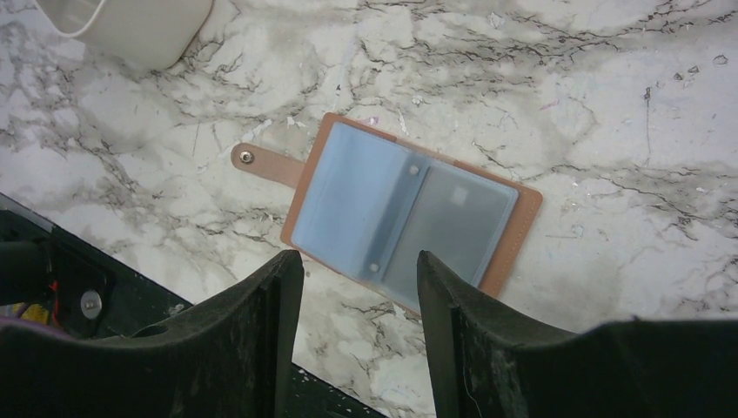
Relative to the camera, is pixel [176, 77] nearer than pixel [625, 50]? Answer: no
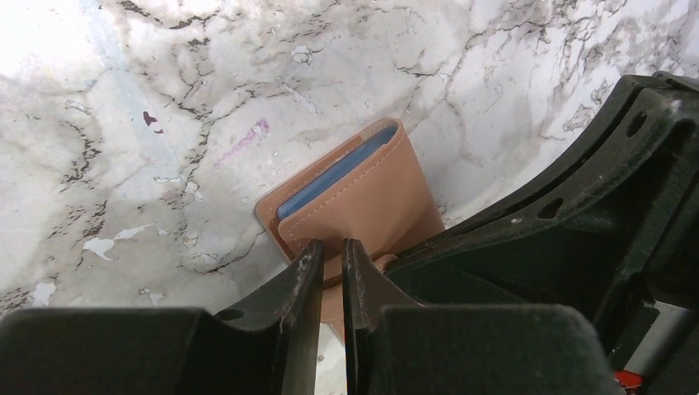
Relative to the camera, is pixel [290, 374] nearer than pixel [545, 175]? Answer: yes
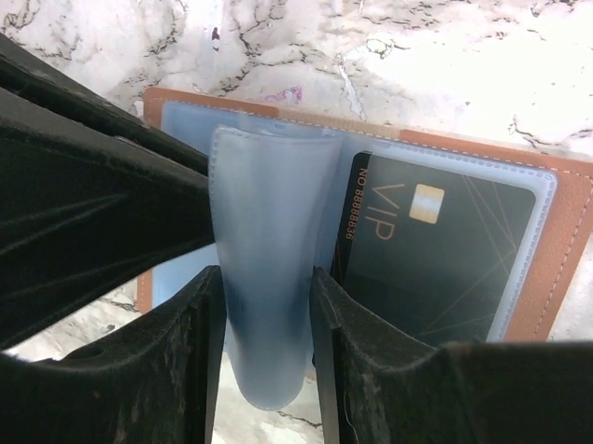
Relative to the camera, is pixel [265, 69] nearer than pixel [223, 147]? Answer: no
